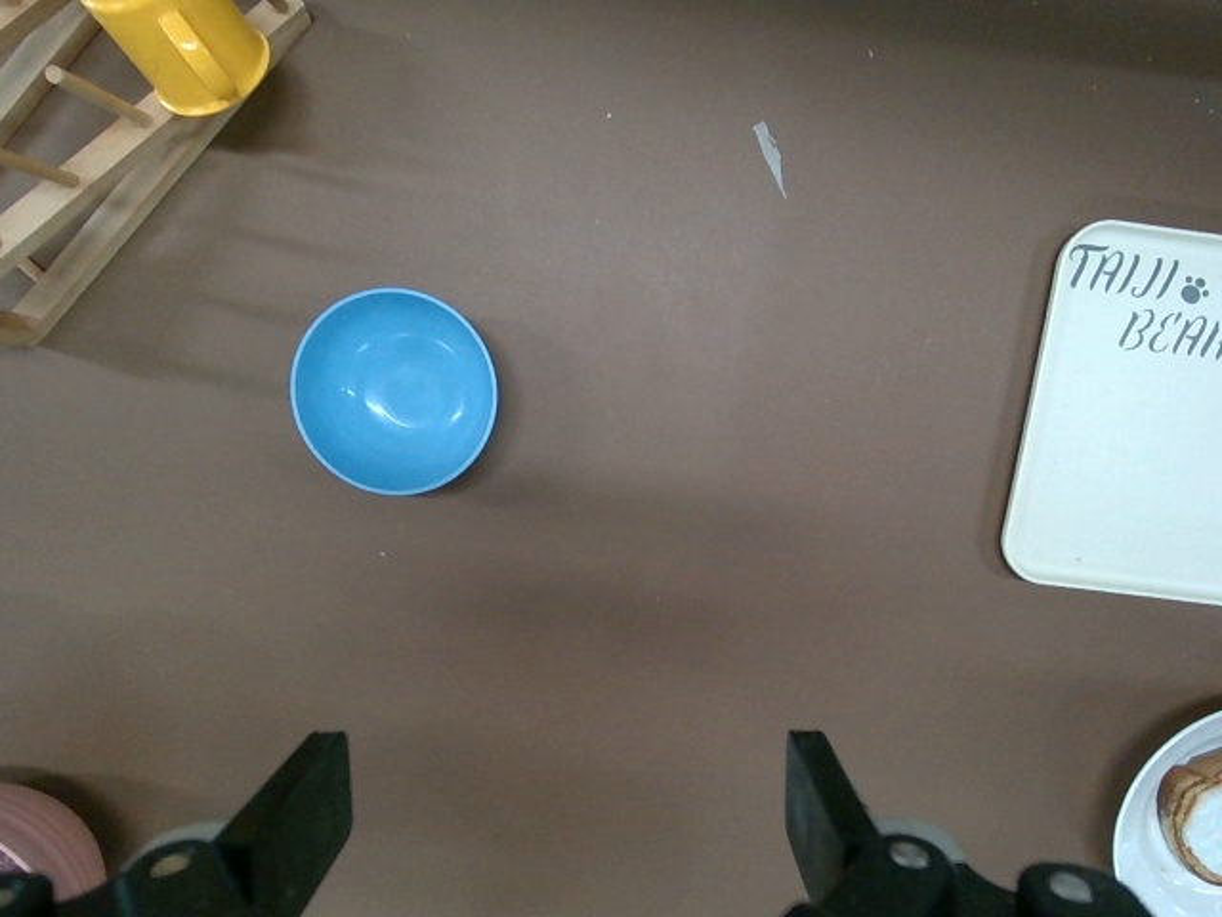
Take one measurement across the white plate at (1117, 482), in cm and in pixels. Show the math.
True size ≈ 26.9 cm
Edge pixels: (1109, 592), (1148, 227)
Size in pixels = √((1148 - 1109)² + (592 - 227)²) = 367 px
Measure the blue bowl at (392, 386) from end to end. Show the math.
True size ≈ 13.5 cm
Edge pixels: (291, 391), (497, 391)
Size in pixels = 497 - 291 = 206 px
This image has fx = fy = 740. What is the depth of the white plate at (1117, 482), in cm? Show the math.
Depth = focal length · true size / size in pixels = 740 · 26.9 / 367 = 54.2 cm
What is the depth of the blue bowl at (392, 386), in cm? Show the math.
Depth = focal length · true size / size in pixels = 740 · 13.5 / 206 = 48.5 cm
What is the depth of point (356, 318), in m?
0.49
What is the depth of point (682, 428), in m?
0.54
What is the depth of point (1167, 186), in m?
0.52
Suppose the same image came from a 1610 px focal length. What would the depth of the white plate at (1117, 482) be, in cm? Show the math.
Depth = focal length · true size / size in pixels = 1610 · 26.9 / 367 = 118.0 cm
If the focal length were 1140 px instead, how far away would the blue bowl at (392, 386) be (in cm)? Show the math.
Depth = focal length · true size / size in pixels = 1140 · 13.5 / 206 = 74.7 cm
